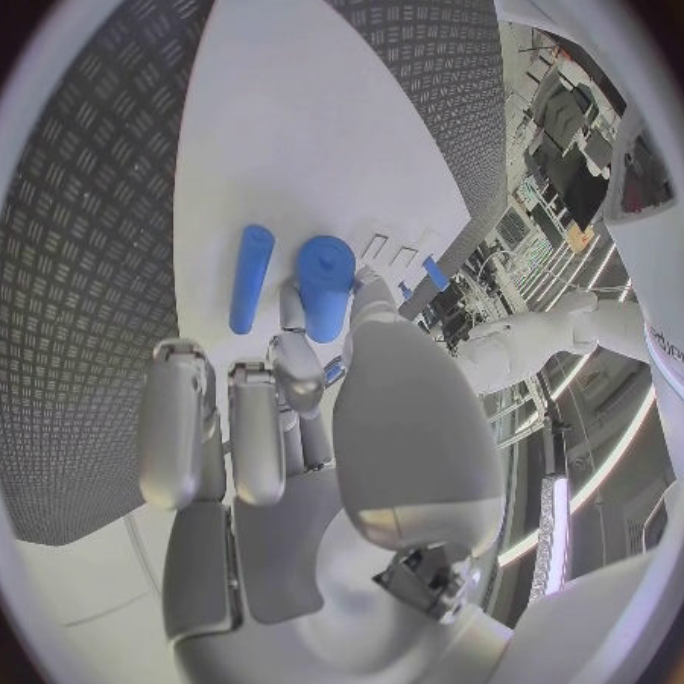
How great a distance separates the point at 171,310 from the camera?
0.298 feet

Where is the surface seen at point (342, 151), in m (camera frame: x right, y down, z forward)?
(0.001, -0.080, 0.090)

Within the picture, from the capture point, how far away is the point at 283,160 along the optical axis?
0.251 feet

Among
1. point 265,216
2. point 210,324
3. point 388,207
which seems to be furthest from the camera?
point 388,207

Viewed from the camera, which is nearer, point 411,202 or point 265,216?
point 265,216

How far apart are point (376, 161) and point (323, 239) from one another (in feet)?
0.172

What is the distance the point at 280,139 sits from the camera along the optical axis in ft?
0.224

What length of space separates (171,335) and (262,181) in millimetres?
92

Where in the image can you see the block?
(327, 283)

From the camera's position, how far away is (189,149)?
4.8cm

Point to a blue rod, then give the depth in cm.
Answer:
(250, 277), 9.5 cm

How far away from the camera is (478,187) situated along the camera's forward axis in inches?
9.17

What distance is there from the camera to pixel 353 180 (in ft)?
0.357

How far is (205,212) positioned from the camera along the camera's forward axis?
70 millimetres

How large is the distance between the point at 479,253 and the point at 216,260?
90.2 cm

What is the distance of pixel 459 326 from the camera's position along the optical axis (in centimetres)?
167.8

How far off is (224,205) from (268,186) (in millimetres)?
21

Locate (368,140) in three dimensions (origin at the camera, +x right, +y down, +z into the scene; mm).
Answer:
(15, -90, 94)

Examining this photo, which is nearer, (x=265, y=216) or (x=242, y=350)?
(x=265, y=216)
